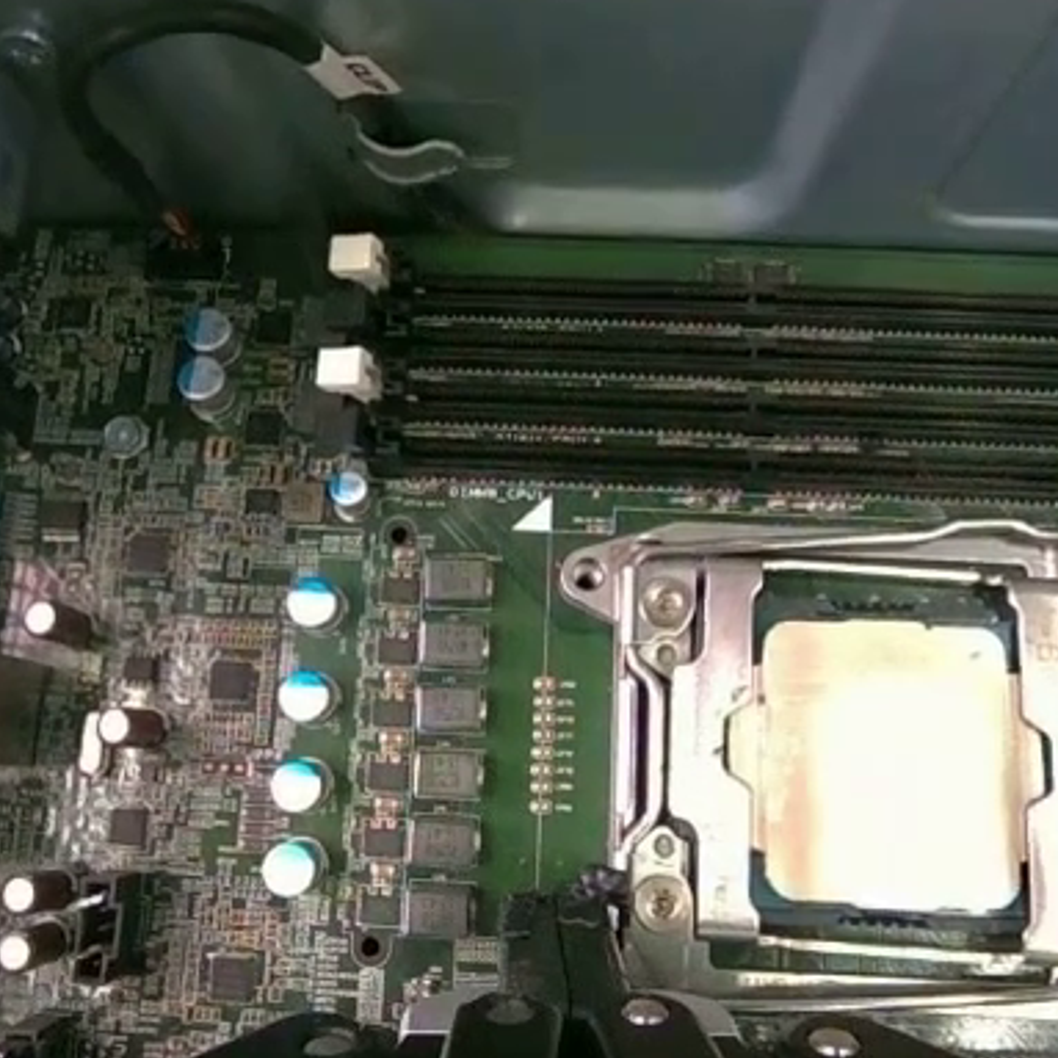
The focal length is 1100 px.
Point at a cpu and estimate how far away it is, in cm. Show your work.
Position in the image: (888, 758)
Endpoints: (728, 751), (1020, 774)
Size in the image = √((1020 - 728)² + (774 - 751)²) = 293 px
Real size ≈ 4.5 cm
Depth = focal length · real size / size in the image = 1100 · 4.5 / 293 = 16.9 cm
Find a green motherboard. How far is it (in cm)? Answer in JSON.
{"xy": [178, 653], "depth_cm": 18.5}
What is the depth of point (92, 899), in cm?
16.8
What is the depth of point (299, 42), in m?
0.155
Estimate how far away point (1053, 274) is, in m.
0.196
